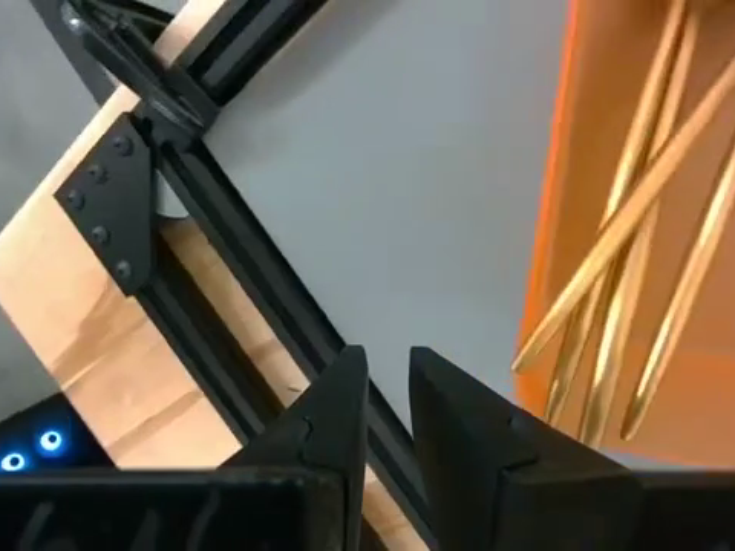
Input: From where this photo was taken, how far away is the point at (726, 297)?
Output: 175 millimeters
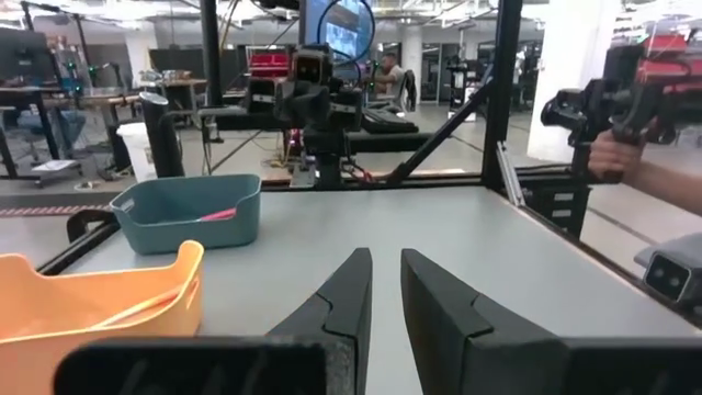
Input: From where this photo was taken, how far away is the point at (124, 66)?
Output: 4691 millimeters
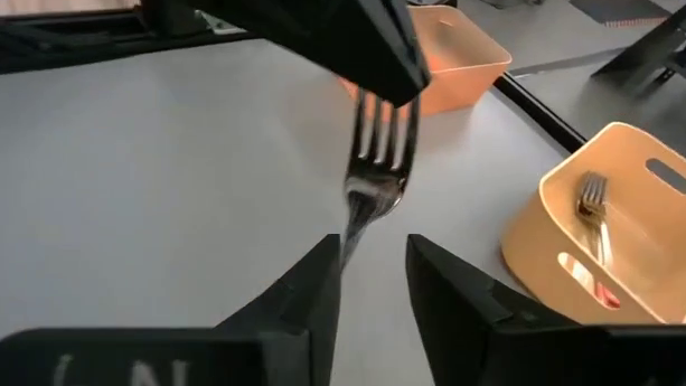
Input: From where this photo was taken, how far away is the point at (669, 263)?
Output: 347 millimeters
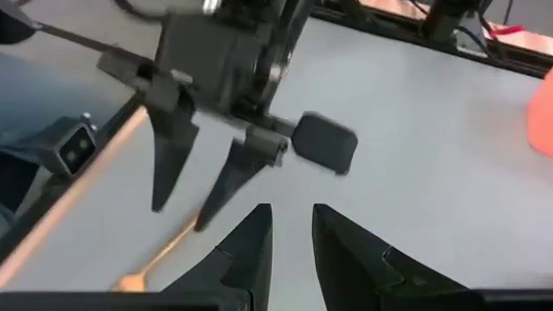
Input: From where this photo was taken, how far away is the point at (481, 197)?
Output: 406 millimeters
